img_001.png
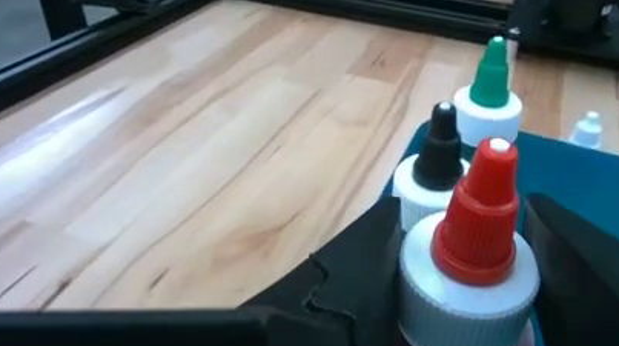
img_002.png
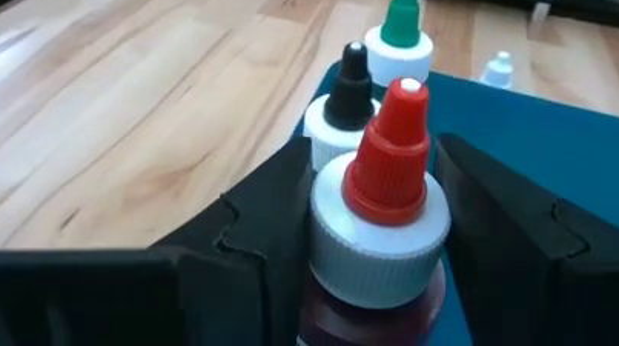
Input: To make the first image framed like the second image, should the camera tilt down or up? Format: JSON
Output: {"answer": "down"}
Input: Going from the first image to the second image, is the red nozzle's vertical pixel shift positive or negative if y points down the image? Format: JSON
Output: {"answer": "negative"}
